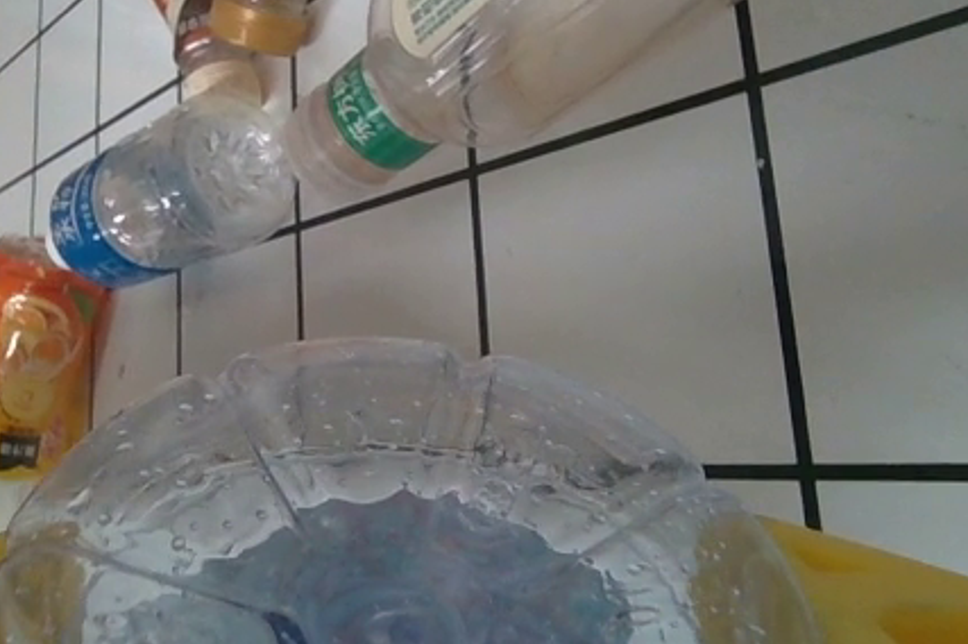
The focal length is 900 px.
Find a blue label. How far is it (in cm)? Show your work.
Location: (89, 232)
Edge pixels: (67, 179), (126, 286)
Span in pixels = sqrt((126 - 67)^2 + (286 - 179)^2) = 122 px
True span: about 5.6 cm
Distance from the camera = focal length * true span / span in pixels = 900 * 5.6 / 122 = 41.3 cm
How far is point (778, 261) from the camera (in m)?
0.225
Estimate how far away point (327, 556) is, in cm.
7.2
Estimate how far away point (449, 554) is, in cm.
7.2
